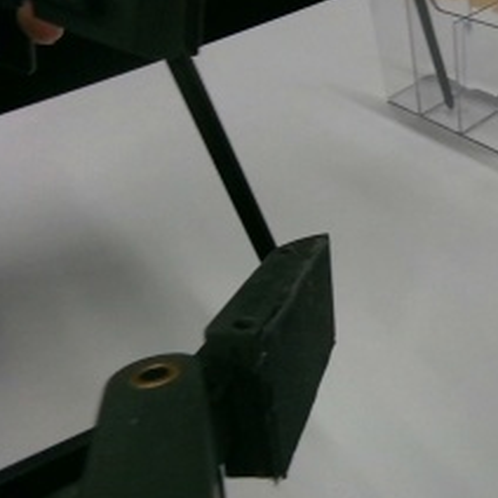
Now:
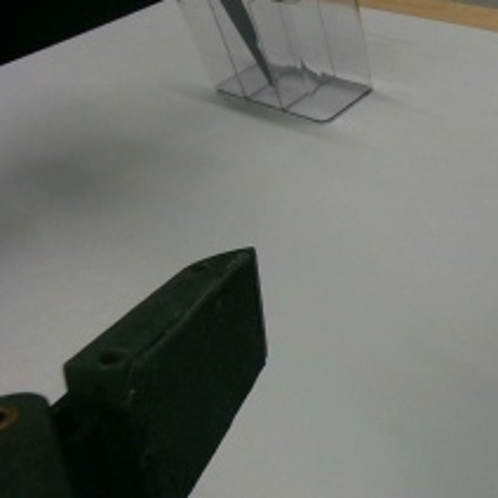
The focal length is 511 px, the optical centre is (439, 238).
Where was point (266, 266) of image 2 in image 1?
[448, 319]
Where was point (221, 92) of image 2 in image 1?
[393, 105]
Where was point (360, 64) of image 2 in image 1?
out of view
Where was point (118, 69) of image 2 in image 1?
[289, 65]
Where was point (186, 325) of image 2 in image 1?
on the gripper
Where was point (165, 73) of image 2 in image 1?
[335, 75]
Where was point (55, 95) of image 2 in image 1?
[231, 85]
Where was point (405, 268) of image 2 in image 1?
out of view
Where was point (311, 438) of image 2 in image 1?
out of view
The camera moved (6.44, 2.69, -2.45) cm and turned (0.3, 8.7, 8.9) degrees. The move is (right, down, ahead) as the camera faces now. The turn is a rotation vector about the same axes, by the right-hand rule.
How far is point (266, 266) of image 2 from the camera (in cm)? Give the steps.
In image 1: (448, 319)
Lens distortion: small
Without the rotation = (448, 319) rotated by (-0.3, -8.7, -8.9) degrees = (383, 326)
Parallax in x = 383 − 266 = 117 px
Pixels from centre = 383 − 439 = -56 px
Depth = (focal length × move right − pixels from centre × move ahead) / parallax = (511 × 6.44 − (-56) × (-2.45)) / 117 = (3290.84 − 137.2) / 117 = 3153.64 / 117 = 27.0 cm
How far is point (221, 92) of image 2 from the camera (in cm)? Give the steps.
In image 1: (393, 105)
Lens distortion: small
Without the rotation = (393, 105) rotated by (-0.3, -8.7, -8.9) degrees = (293, 119)
Parallax in x = 293 − 221 = 72 px
Pixels from centre = 293 − 439 = -146 px
Depth = (focal length × move right − pixels from centre × move ahead) / parallax = (511 × 6.44 − (-146) × (-2.45)) / 72 = (3290.84 − 357.7) / 72 = 2933.14 / 72 = 40.7 cm
